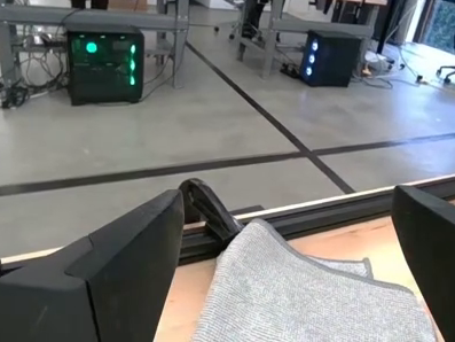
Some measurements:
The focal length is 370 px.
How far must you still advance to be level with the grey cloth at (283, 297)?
About 11.0cm along the axis.
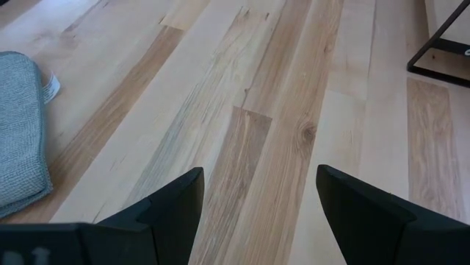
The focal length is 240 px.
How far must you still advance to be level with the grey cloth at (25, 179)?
About 5.2cm along the axis.
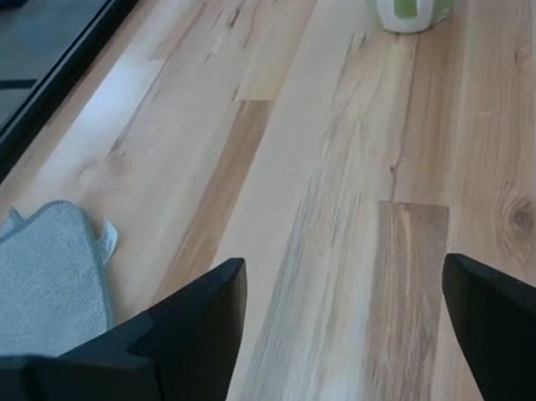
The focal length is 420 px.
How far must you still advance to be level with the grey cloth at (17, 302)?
About 12.1cm along the axis.
